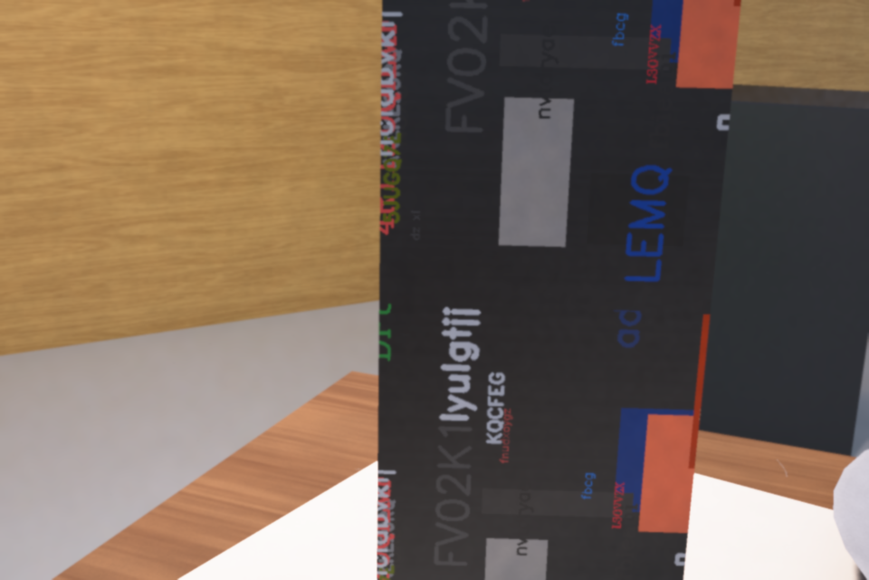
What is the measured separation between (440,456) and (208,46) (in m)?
2.683

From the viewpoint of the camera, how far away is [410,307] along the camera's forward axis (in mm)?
220

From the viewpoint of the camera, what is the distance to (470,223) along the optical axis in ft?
0.705

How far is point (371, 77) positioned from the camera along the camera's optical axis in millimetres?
3027

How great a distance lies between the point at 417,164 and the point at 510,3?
0.036 m

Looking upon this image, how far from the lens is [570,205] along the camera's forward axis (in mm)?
213

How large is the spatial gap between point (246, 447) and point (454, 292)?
21.8 cm

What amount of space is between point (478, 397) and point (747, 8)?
3815 millimetres

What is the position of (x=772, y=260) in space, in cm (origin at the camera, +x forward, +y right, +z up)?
(214.3, 68.8, 6.0)

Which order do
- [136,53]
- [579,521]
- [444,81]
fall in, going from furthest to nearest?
[136,53]
[579,521]
[444,81]

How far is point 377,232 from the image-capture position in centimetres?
316.5

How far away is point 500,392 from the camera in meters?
0.225

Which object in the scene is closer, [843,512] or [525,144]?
[525,144]

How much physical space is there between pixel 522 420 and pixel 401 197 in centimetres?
5.5

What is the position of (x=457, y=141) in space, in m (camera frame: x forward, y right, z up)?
(0.210, 0.005, 0.030)

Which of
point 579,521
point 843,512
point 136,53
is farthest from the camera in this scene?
point 136,53

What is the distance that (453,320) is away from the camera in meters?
0.220

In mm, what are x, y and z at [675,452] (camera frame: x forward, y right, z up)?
(228, 52, -35)

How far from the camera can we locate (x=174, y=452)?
84.49 inches

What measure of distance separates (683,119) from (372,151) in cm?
291.3

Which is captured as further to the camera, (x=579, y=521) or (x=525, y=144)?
(x=579, y=521)

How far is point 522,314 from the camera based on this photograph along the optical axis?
220mm

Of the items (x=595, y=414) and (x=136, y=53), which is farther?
(x=136, y=53)
